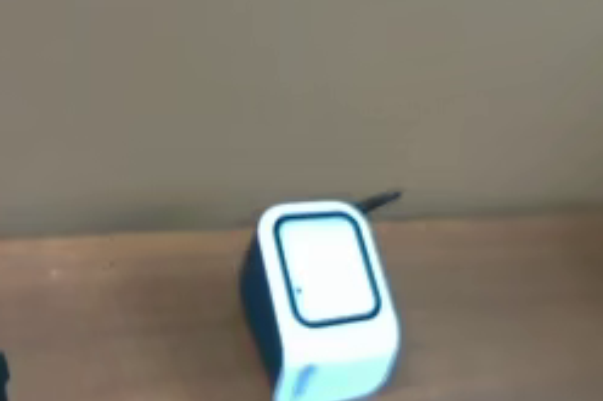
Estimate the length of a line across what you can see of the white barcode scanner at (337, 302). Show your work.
Physical size ≈ 10.8 cm
Edge pixels: (244, 304), (392, 301)
Size in pixels = √((392 − 244)² + (304 − 301)²) = 148 px
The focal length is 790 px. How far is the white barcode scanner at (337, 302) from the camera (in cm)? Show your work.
Distance from the camera = focal length × physical size ÷ size in pixels = 790 × 10.8 ÷ 148 = 57.6 cm
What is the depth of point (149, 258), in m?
0.605
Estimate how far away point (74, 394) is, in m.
0.496
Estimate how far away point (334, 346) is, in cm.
52.9
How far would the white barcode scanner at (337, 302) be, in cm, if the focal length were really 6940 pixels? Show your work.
Distance from the camera = focal length × physical size ÷ size in pixels = 6940 × 10.8 ÷ 148 = 506.4 cm
